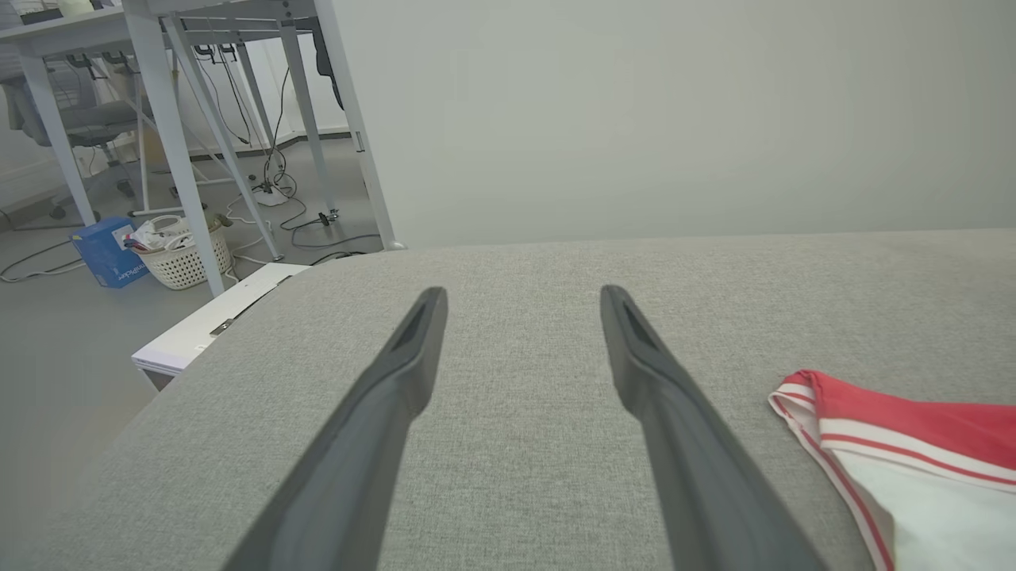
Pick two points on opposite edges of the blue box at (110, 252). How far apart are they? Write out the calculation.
Physical span ≈ 22.5 cm
Edge pixels: (97, 222), (124, 284)
Span in pixels = √((124 - 97)² + (284 - 222)²) = 68 px
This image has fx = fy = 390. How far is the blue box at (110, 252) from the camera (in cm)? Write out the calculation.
Distance = focal length × physical span / span in pixels = 390 × 22.5 / 68 = 129.0 cm
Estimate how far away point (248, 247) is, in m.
1.418
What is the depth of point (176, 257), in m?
1.182
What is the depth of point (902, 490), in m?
0.169
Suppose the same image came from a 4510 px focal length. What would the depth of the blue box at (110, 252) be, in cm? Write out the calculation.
Distance = focal length × physical span / span in pixels = 4510 × 22.5 / 68 = 1492.3 cm
